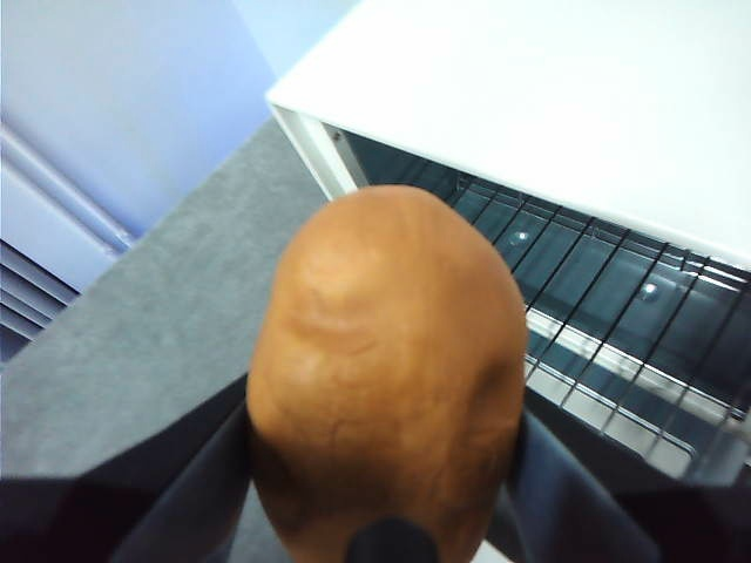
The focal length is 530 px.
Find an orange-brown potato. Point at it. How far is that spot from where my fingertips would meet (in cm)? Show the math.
Where the fingertips would meet: pixel (384, 381), depth ≈ 13.4 cm
Orange-brown potato: pixel (387, 378), depth ≈ 8.3 cm
Forward = object depth - fingertip depth = 8.3 - 13.4 = -5.1 cm
Right of the fingertips ≈ 0.1 cm
Down from the fingertips ≈ -1.0 cm
Straight-line distance = √(forward² + right² + down²) = √((-5.1)² + 0.1² + (-1.0)²) = 5.2 cm
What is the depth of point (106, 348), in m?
0.534
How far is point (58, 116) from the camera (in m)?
1.030
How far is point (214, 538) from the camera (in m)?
0.101
